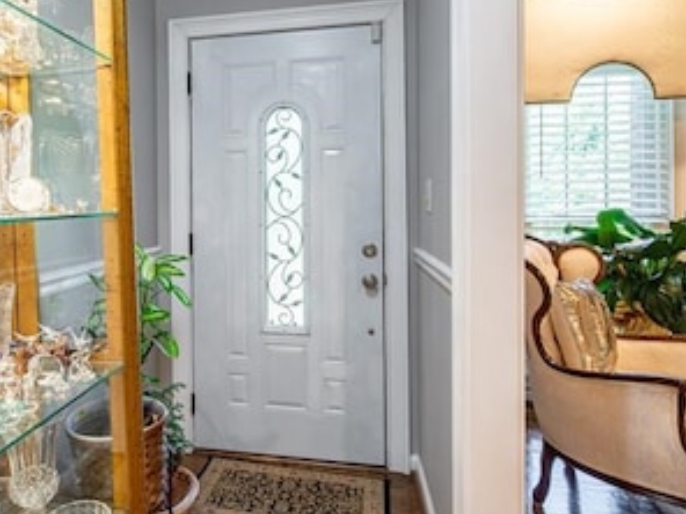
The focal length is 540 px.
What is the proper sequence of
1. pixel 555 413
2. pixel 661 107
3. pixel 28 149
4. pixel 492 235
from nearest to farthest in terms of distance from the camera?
pixel 28 149, pixel 492 235, pixel 555 413, pixel 661 107

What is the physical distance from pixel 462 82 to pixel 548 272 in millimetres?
1257

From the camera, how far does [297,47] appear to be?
2.50 meters

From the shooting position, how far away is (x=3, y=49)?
1.02 metres

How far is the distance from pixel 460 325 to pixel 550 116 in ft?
7.64

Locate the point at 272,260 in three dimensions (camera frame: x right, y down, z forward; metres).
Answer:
(-0.38, 0.00, 2.66)

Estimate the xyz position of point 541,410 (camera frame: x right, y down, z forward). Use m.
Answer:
(0.75, 0.60, 2.43)

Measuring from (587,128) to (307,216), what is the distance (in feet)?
6.31

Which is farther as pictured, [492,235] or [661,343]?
[661,343]

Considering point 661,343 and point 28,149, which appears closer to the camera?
point 28,149

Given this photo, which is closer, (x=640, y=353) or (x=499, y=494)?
(x=499, y=494)

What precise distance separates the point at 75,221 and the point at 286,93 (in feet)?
5.16

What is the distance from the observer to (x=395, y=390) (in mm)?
2657

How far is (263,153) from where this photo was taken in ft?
8.47

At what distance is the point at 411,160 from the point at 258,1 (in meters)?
1.06

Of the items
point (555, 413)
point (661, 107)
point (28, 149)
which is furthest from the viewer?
point (661, 107)

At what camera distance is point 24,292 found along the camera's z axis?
1.21 m

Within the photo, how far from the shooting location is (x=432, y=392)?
2202 millimetres

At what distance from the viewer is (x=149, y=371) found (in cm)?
250

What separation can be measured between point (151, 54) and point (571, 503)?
2.74 m

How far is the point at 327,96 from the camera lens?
8.32ft

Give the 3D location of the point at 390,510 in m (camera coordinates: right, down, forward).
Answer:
(0.15, 1.01, 2.38)

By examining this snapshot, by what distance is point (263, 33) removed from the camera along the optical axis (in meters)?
2.48
